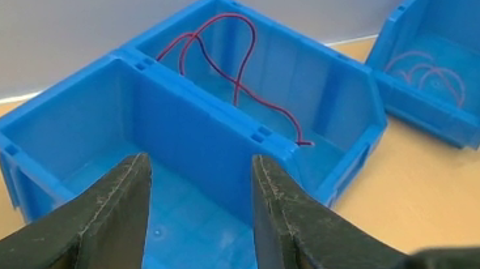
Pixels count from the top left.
[request] Find a double bin and give the pixel.
[reply] (126, 67)
